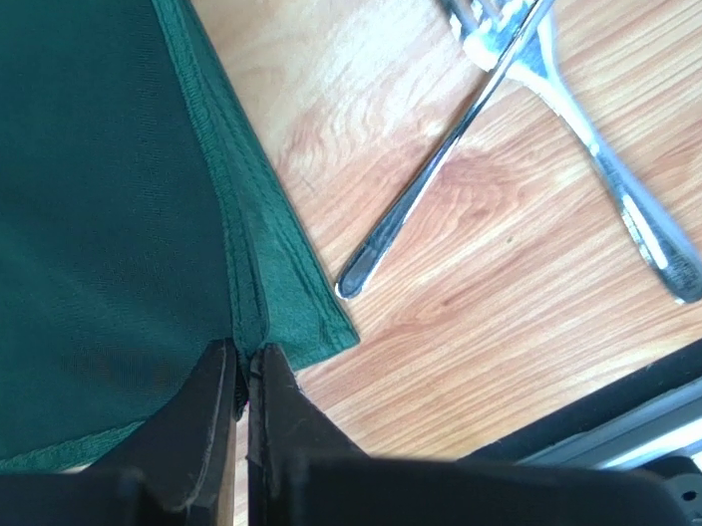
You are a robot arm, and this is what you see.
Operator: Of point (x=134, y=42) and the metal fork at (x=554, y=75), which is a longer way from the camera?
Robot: metal fork at (x=554, y=75)
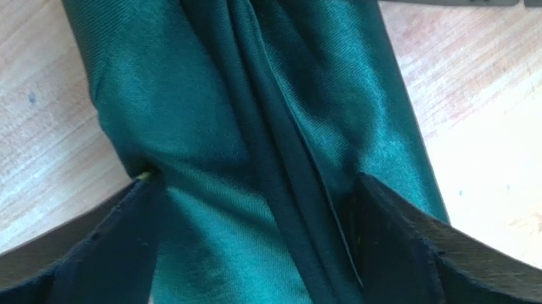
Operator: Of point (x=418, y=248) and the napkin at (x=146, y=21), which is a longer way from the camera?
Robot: napkin at (x=146, y=21)
